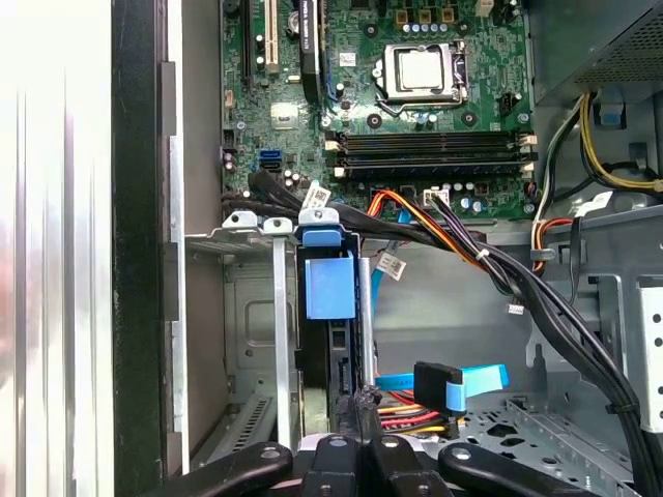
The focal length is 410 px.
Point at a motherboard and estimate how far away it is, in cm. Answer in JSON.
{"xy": [363, 97], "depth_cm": 32.3}
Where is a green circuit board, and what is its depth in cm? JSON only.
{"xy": [495, 49], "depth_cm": 32.6}
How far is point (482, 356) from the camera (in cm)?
33.1
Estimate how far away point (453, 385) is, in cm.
12.2
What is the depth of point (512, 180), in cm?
32.1
